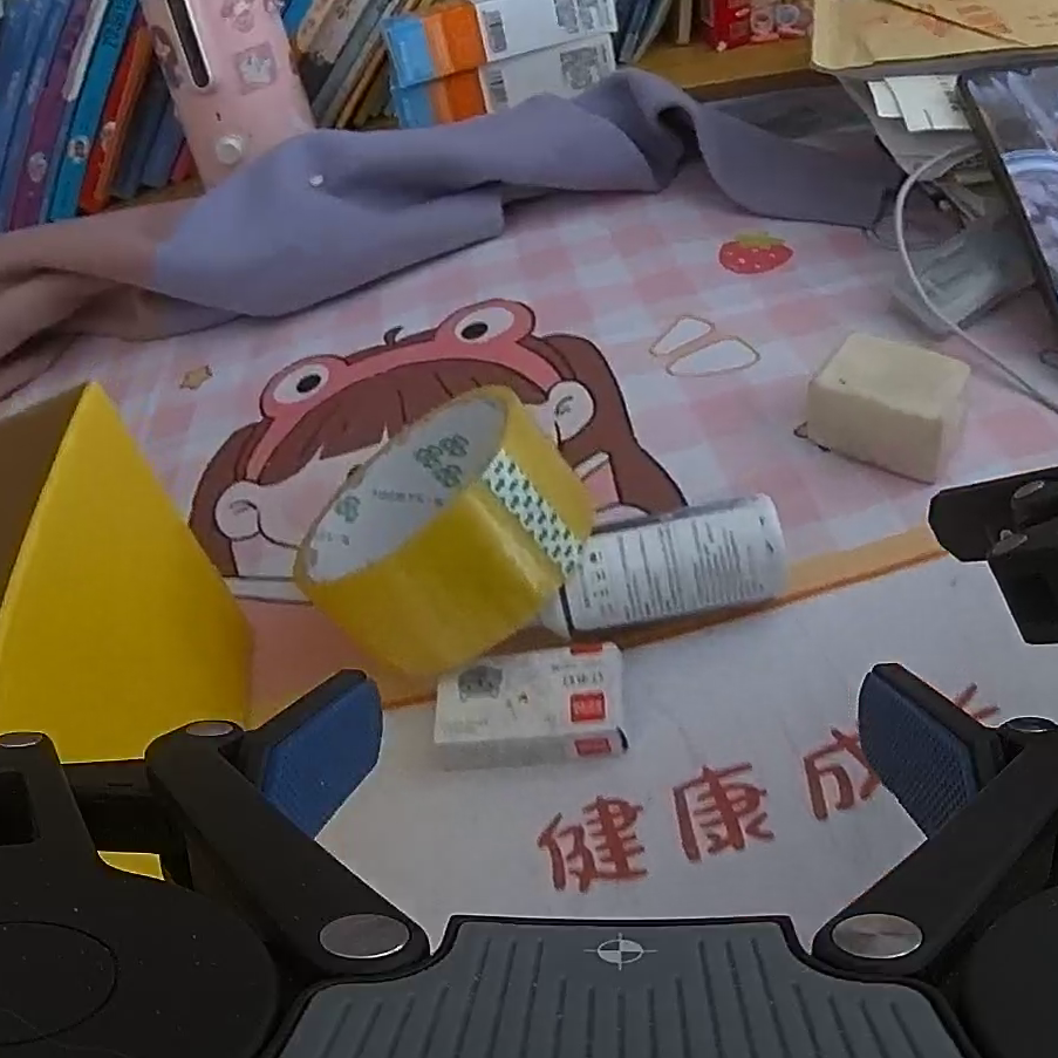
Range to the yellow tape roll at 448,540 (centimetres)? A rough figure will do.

23 centimetres

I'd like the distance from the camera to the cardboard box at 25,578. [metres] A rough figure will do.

0.16 metres

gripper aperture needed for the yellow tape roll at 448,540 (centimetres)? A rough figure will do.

8 centimetres

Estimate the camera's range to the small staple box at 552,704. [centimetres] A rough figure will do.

25 centimetres

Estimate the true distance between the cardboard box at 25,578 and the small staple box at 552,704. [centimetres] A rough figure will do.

15 centimetres

